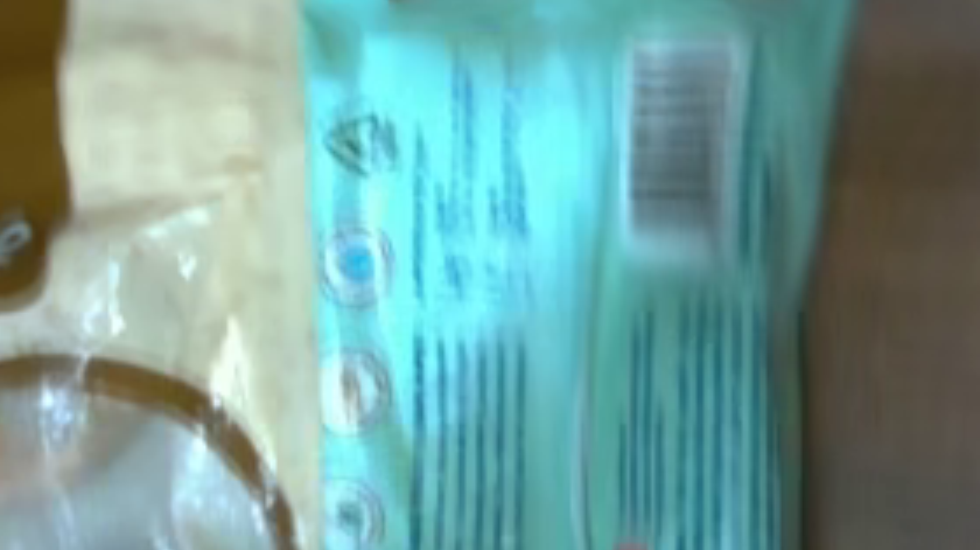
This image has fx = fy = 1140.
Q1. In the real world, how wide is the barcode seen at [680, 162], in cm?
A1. Around 1.3 centimeters across.

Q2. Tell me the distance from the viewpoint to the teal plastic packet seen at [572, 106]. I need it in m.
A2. It's about 0.149 meters away.

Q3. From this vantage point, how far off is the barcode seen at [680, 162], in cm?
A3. That's 14.6 centimeters.

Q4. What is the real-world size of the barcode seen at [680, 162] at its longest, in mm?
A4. Looks like 27 millimeters.

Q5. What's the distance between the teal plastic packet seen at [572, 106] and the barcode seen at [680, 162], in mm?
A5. The distance is about 16 millimeters.

